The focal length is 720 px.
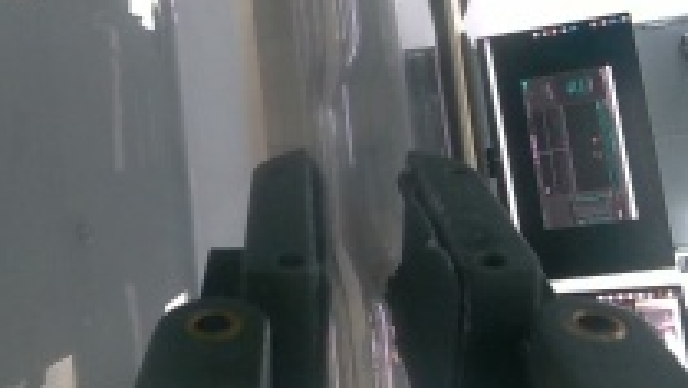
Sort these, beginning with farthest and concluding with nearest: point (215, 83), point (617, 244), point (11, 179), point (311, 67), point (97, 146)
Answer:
point (617, 244), point (215, 83), point (97, 146), point (11, 179), point (311, 67)

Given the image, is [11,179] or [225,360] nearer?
[225,360]

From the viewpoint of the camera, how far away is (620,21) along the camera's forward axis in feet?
5.53

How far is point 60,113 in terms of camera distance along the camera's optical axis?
0.21 m

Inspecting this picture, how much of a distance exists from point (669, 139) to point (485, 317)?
420.8 cm

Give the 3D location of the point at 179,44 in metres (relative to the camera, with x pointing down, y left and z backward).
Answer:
(-0.065, 0.071, -0.302)

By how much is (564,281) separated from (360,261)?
5.560 ft

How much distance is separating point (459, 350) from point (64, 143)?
17.0cm

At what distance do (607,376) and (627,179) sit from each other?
5.681 ft

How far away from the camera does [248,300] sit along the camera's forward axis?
0.255 feet

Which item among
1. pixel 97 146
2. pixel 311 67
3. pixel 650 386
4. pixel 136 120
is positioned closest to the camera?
pixel 650 386

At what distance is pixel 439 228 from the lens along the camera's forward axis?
0.09 metres

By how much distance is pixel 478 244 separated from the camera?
83 millimetres

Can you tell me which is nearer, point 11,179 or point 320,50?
point 320,50

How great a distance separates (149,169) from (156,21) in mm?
63

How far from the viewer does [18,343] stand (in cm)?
18.4

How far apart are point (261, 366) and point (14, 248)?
0.15 metres

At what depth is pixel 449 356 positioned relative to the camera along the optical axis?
0.08 m

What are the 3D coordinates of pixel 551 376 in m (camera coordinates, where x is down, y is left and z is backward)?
(0.017, -0.019, -0.068)

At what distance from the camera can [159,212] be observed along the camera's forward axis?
0.887 feet

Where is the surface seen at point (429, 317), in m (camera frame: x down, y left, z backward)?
(0.014, -0.010, -0.086)

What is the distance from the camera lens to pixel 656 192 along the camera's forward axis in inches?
65.63

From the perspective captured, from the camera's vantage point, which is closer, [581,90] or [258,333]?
[258,333]
